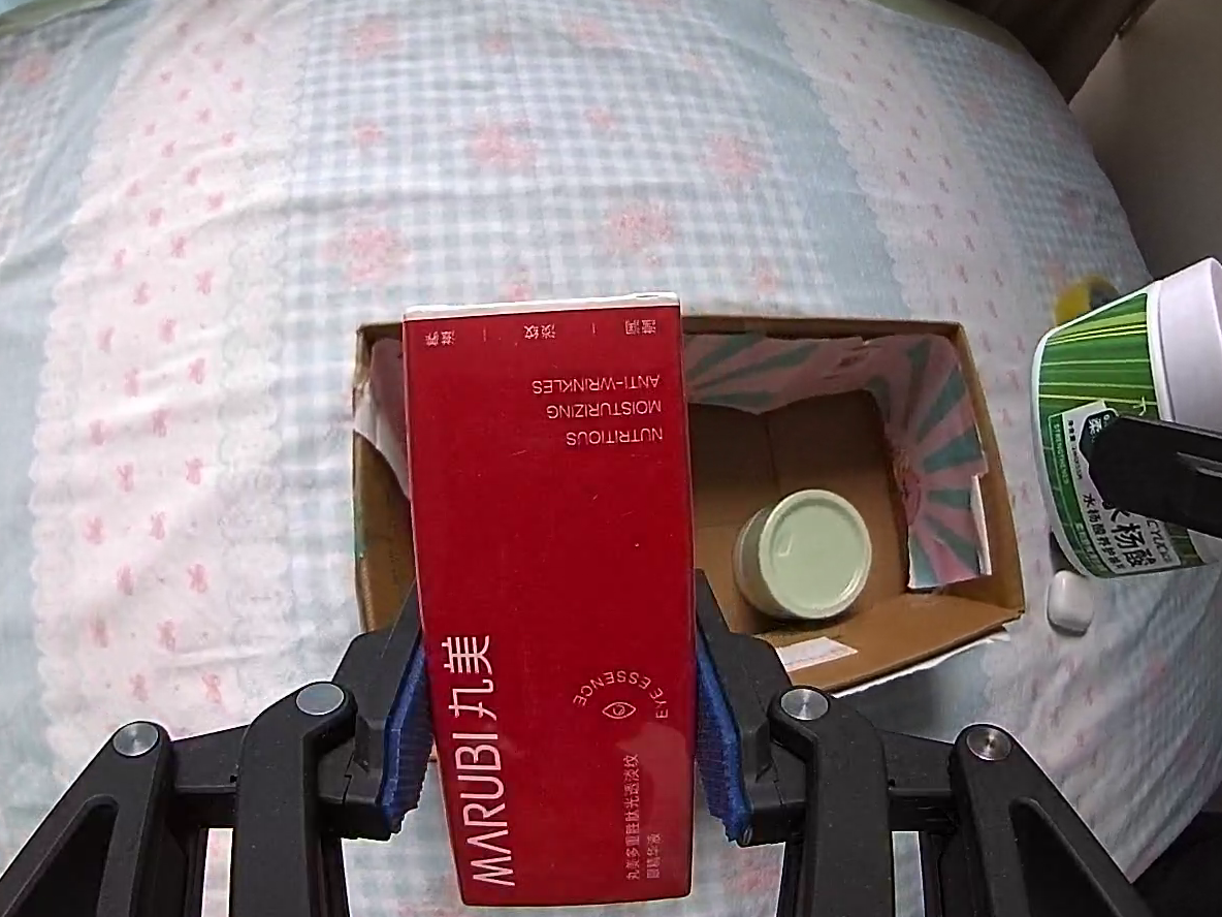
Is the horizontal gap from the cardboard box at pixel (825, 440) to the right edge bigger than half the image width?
no

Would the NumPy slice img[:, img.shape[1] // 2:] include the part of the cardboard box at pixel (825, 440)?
yes

